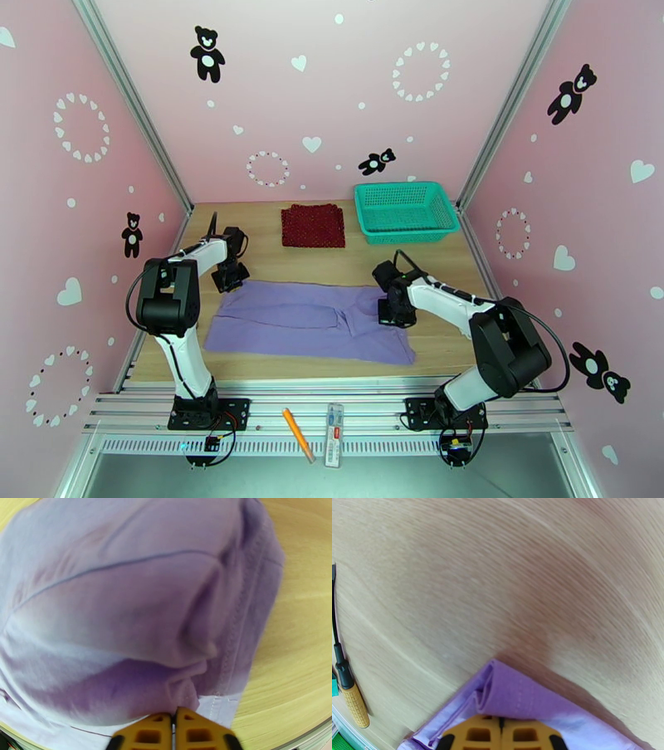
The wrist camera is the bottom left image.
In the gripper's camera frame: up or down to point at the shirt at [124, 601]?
Up, in the image.
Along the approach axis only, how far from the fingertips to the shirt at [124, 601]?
It's 0.017 m.
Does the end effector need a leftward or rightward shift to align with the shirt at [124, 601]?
Left, judging by the image.
